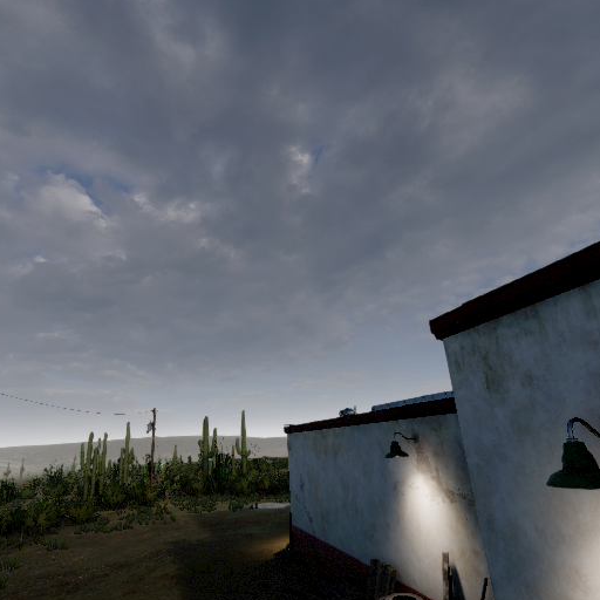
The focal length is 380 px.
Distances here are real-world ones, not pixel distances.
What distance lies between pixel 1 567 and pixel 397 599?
16.3m

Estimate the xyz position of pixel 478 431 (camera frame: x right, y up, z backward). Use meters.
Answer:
(1.94, -1.46, -4.09)

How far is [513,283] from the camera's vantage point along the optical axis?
3.75 m

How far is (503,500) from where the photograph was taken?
3.75 meters

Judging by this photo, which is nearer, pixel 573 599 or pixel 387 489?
pixel 573 599

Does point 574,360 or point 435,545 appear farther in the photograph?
point 435,545

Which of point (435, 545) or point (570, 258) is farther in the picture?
point (435, 545)

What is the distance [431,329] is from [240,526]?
1907 cm

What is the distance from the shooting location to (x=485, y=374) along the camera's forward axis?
4.07 meters

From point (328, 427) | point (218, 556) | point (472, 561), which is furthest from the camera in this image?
point (218, 556)

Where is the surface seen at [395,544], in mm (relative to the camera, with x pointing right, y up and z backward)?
(2011, -5201, -7785)

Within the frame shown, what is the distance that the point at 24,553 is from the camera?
1673 cm

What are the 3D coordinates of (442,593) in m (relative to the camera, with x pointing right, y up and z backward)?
(2.50, -5.21, -6.48)

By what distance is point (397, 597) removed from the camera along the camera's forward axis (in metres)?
6.71

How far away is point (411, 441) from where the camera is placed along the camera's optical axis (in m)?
7.55

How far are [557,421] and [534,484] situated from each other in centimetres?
66

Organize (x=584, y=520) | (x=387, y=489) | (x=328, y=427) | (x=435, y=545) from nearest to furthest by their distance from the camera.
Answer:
(x=584, y=520) → (x=435, y=545) → (x=387, y=489) → (x=328, y=427)

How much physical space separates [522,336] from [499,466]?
53.2 inches

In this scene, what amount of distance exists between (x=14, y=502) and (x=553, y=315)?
67054 mm

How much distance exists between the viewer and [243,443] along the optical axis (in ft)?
183

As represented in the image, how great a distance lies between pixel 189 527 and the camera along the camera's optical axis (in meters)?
20.5

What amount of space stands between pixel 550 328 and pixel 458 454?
3.81 metres

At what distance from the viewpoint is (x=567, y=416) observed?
3.25m
